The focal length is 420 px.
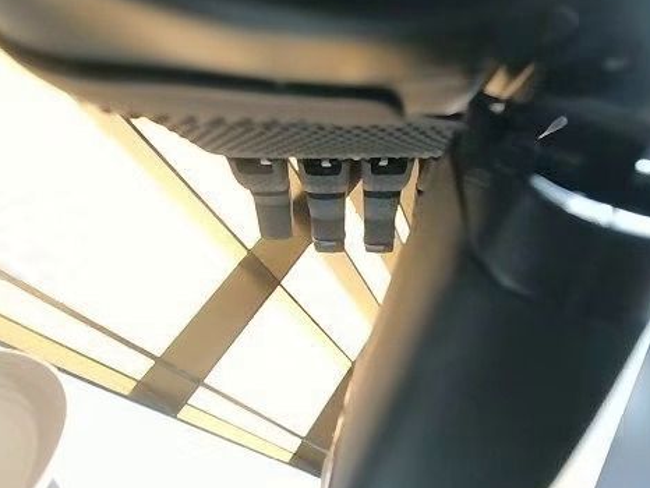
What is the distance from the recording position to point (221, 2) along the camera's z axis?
0.046 m

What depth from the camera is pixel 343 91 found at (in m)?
0.056

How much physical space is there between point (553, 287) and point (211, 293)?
77.4 cm

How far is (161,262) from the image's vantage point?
0.703 m

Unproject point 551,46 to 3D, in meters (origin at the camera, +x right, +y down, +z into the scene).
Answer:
(0.026, -0.022, 0.047)

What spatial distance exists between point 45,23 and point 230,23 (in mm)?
19

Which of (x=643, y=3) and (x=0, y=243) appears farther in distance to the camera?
(x=0, y=243)

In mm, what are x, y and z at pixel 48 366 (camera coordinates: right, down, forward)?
(-191, 86, 316)

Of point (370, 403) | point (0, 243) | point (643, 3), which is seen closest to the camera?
point (643, 3)

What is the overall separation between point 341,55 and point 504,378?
4.4 cm

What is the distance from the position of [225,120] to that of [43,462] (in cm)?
25.8

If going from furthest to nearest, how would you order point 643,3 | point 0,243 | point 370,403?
point 0,243 > point 370,403 > point 643,3

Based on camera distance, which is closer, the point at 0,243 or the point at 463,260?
the point at 463,260

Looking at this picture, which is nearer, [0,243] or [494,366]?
[494,366]

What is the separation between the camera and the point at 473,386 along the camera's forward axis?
0.053m

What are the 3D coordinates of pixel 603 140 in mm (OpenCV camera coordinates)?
(34, -13, 50)

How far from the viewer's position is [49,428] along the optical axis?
0.267 meters

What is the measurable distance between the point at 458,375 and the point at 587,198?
27 mm

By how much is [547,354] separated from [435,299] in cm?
1.5

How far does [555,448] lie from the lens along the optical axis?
0.053m

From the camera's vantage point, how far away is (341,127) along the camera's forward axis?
7.0 centimetres

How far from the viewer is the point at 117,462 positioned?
1.406 ft

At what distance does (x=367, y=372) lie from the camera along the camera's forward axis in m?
0.067
